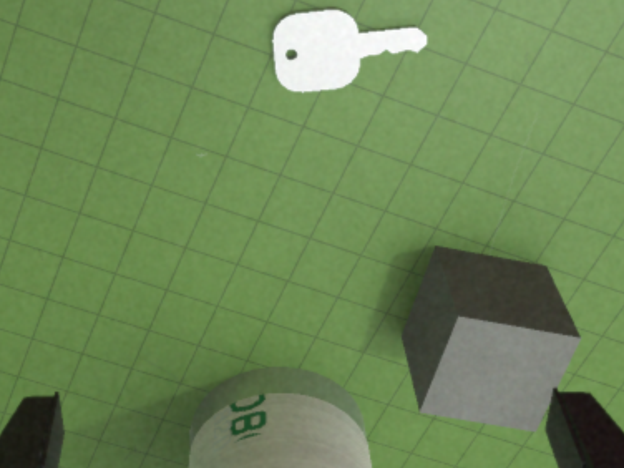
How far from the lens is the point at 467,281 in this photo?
360 mm

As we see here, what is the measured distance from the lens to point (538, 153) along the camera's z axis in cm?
35.8

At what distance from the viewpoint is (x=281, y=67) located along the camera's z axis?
12.98 inches

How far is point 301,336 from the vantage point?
39.3 centimetres

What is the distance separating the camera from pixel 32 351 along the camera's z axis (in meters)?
0.388

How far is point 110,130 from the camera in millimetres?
341
